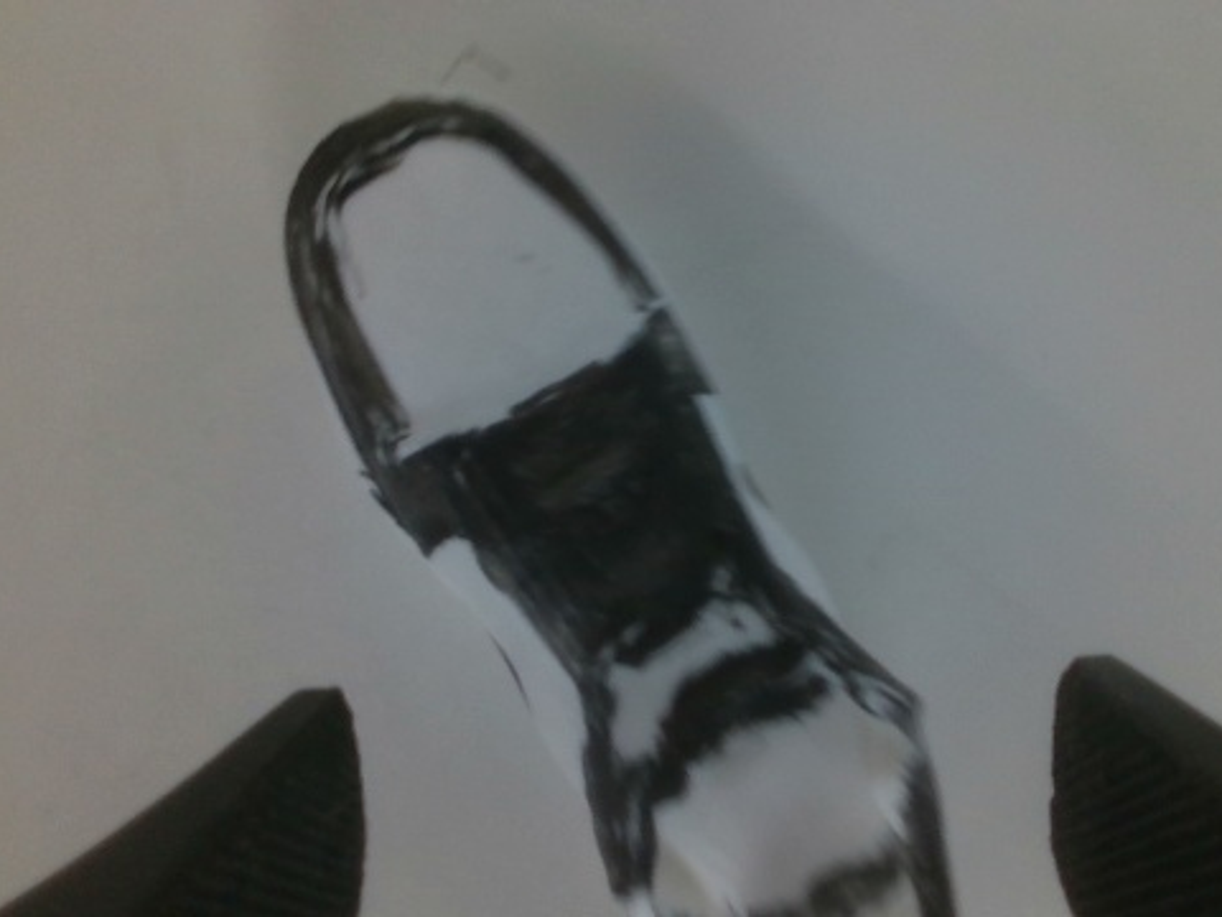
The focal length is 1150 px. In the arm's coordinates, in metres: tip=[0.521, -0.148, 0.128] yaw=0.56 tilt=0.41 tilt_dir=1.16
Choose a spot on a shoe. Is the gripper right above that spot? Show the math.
Shoe: pixel (731, 734)
Where the gripper would land: (611, 646)
Offset right in the image ≈ 0.013 m
Offset up in the image ≈ -0.011 m
Image right, in the arm's axes = (cos(yaw), sin(yaw)) = (cos(0.56), sin(0.56)) = (0.847, 0.531)
Image up, in the arm's axes = (-sin(yaw), cos(yaw)) = (-0.531, 0.847)
Move = offset right × image right + offset up × image up = 0.013 × (0.847, 0.531) + (-0.011) × (-0.531, 0.847) = (0.017, -0.002) m
New position = tip + move = (0.521, -0.148) + (0.017, -0.002) = (0.538, -0.150) m
Distance to move = √(0.017² + (-0.002)²) = 0.017 m
Lined up (within 0.02 m)? 0.017 < 0.02, so yes
